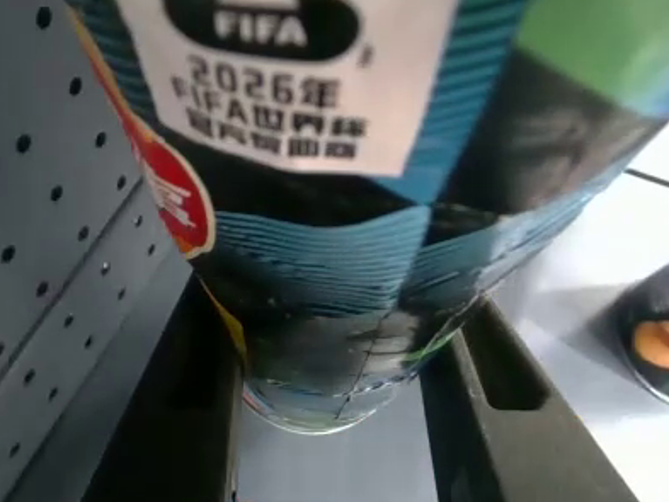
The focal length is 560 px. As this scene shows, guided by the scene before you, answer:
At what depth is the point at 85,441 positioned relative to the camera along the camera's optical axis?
207 mm

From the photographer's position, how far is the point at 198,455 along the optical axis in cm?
7.4

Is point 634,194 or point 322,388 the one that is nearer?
point 322,388

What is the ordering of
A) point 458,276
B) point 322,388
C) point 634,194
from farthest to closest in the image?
point 634,194 → point 322,388 → point 458,276

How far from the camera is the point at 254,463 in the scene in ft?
0.685

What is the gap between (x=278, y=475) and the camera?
20.7 cm

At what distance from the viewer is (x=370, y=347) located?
77mm

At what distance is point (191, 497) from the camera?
2.69 inches

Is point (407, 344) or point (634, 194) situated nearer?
point (407, 344)

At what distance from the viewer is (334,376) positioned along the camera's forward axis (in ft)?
0.283

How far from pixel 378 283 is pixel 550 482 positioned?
0.116 feet

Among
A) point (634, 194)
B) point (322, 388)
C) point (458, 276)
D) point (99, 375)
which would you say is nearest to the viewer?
point (458, 276)

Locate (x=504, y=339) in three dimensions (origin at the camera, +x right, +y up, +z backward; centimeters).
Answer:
(2.8, -1.5, -9.4)

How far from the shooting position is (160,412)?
7.9 cm

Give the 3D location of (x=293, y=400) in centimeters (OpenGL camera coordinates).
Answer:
(-0.8, -2.7, -10.0)

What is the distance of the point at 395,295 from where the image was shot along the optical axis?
6.4cm

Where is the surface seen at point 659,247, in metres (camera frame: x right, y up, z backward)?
(0.153, 0.001, -0.280)

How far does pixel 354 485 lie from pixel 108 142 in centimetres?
15.2

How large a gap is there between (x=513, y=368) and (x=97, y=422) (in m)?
0.178

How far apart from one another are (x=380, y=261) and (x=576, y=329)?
0.223m

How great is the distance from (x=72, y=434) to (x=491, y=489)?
0.186 meters

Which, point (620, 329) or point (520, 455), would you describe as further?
point (620, 329)
